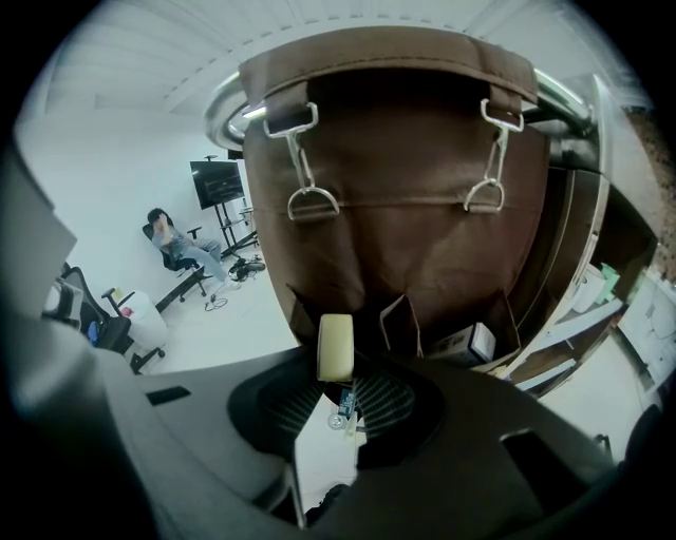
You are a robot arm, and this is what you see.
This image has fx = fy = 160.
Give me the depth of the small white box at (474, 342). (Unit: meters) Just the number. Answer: 0.111
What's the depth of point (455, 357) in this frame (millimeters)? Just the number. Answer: 127
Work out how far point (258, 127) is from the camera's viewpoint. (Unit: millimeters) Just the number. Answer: 84
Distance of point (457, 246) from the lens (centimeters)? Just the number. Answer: 10.3
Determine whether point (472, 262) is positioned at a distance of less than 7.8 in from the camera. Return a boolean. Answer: True
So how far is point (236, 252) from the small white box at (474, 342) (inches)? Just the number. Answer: 133.2
